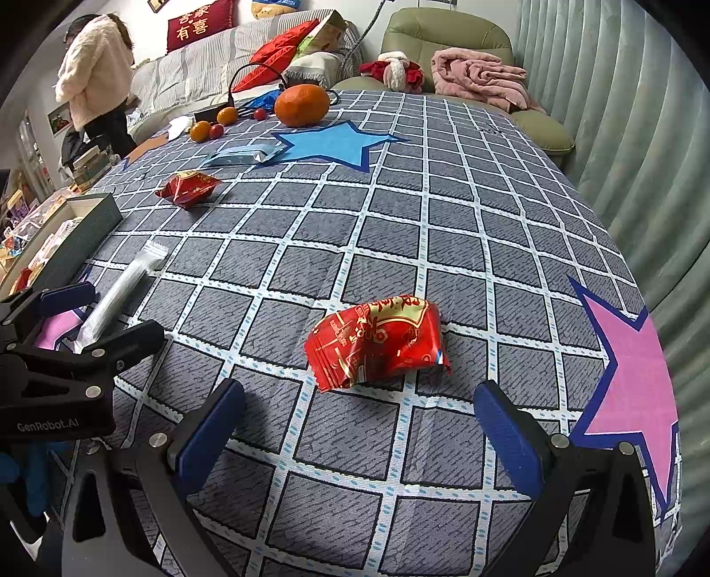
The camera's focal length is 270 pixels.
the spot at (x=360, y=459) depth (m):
0.093
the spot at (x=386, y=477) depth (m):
0.088
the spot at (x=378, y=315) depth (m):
0.103
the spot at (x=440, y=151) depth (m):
0.259
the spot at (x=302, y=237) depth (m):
0.166
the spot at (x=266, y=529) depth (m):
0.072
